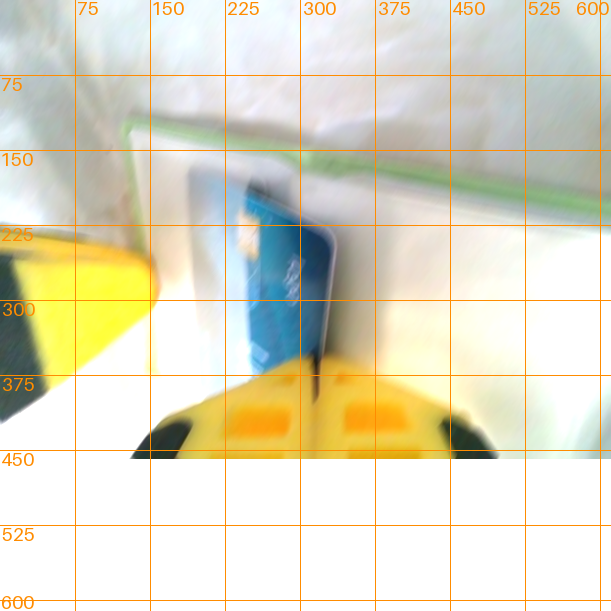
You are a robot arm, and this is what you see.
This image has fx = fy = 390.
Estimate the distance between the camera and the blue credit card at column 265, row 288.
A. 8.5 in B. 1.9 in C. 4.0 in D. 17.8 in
C.
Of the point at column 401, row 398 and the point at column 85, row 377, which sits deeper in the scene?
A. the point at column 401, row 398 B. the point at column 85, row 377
B.
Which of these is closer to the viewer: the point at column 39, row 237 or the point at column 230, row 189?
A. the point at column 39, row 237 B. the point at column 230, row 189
B.
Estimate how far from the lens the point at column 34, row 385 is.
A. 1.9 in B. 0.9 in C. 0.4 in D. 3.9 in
D.
